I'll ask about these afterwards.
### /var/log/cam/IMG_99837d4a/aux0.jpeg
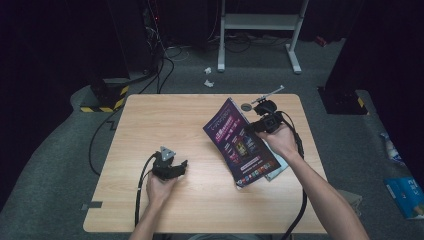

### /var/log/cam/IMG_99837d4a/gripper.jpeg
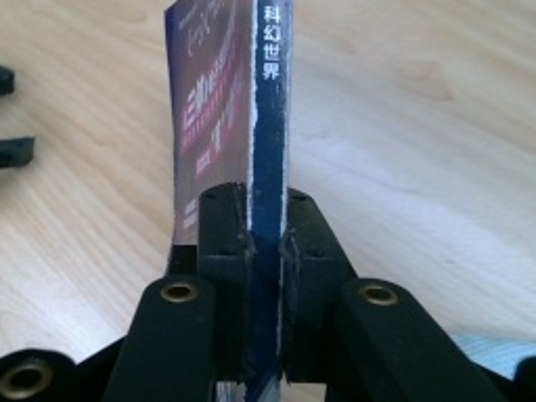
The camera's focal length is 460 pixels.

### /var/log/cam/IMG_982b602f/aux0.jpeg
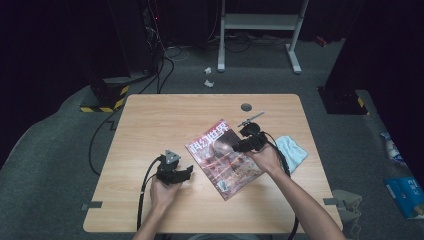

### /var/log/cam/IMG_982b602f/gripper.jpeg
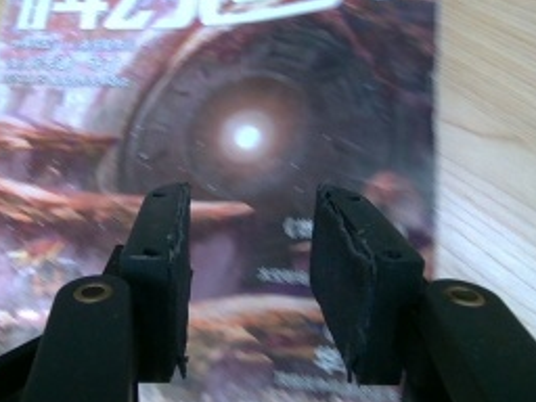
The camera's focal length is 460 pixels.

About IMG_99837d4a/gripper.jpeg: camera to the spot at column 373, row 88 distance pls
29.9 centimeters.

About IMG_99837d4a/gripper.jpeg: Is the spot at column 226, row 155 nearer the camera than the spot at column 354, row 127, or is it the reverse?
The spot at column 226, row 155.

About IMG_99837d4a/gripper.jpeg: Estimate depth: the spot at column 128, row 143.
30.5 centimeters.

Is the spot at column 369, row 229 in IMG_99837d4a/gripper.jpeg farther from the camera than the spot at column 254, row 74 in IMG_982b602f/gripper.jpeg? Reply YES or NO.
YES.

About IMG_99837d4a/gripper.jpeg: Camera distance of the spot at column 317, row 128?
29.5 centimeters.

